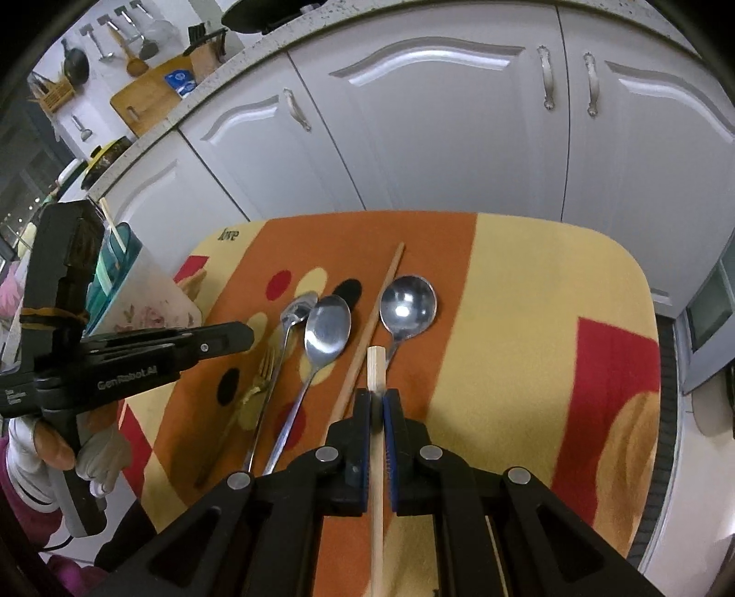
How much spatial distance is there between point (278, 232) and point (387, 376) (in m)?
0.23

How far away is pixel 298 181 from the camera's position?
0.63 metres

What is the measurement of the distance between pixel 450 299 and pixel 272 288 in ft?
0.56

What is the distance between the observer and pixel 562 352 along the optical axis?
145 millimetres

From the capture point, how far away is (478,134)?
14.49 inches

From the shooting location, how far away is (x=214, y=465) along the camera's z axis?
0.18 metres

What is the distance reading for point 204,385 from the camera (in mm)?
233

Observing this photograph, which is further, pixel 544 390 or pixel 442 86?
pixel 442 86

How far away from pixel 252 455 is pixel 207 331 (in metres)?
0.10

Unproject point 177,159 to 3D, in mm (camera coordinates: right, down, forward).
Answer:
(-544, -470, 557)

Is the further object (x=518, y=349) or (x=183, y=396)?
(x=183, y=396)

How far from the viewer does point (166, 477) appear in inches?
7.61

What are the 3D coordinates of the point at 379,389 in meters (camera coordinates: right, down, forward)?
(0.004, 0.029, 0.125)

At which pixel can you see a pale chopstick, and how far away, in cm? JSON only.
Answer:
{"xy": [377, 368], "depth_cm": 13.0}

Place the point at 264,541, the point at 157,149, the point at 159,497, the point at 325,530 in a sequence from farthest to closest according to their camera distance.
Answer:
the point at 157,149 → the point at 159,497 → the point at 325,530 → the point at 264,541

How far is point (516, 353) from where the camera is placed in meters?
0.16

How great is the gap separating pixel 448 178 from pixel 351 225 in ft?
1.06

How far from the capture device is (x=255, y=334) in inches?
9.47
